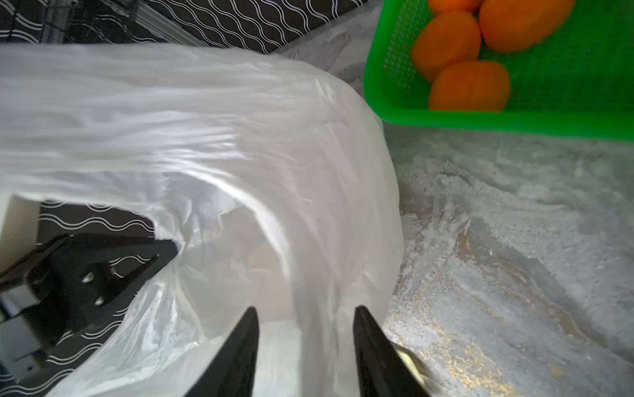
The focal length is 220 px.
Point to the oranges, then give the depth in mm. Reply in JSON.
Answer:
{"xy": [446, 41], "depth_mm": 266}

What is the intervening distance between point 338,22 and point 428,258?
46.6cm

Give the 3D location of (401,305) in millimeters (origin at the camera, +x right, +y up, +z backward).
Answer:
(131, -144, -308)

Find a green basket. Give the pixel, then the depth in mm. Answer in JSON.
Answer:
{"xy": [446, 123], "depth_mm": 219}

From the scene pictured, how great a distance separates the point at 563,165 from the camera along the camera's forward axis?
8.97 inches

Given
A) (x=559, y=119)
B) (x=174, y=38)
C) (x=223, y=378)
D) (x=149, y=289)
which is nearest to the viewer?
(x=223, y=378)

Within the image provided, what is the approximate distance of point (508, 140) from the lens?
259mm

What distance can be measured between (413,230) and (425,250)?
0.096ft

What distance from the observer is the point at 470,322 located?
25.7cm

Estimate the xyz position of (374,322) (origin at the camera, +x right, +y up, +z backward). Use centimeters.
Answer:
(2.5, -4.4, -8.2)

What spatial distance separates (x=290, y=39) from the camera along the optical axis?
58.8cm

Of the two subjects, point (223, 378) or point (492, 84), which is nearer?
point (223, 378)

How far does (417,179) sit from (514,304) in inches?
6.53

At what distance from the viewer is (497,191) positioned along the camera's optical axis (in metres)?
0.26

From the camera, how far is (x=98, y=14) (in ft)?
1.67

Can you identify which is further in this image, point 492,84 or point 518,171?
point 518,171

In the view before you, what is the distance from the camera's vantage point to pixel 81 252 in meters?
0.17

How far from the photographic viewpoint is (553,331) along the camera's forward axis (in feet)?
0.71

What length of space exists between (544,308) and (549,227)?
0.08 m
